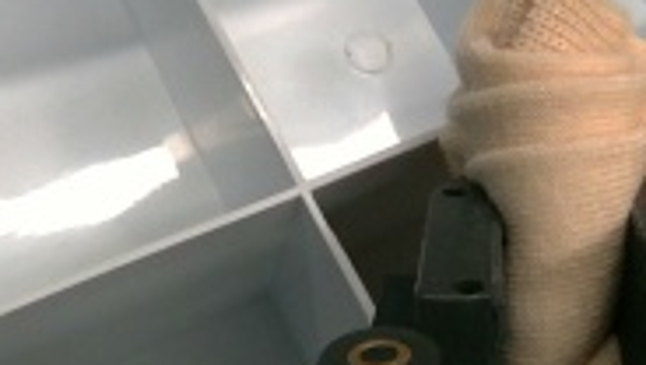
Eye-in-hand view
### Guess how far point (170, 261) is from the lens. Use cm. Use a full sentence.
The distance between the camera and point (170, 261) comes out to 10.4 cm.

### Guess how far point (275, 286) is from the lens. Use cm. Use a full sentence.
The distance between the camera and point (275, 286) comes out to 14.5 cm.

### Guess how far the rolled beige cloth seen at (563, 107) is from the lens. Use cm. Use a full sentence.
The distance between the camera and the rolled beige cloth seen at (563, 107) comes out to 8.7 cm.

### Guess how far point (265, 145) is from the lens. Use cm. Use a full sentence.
The distance between the camera and point (265, 145) comes out to 11.0 cm.

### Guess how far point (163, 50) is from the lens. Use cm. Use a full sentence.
The distance between the camera and point (163, 50) comes out to 15.2 cm.

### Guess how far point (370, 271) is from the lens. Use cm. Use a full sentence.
The distance between the camera and point (370, 271) comes out to 15.5 cm.

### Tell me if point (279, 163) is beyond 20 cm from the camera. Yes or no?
No

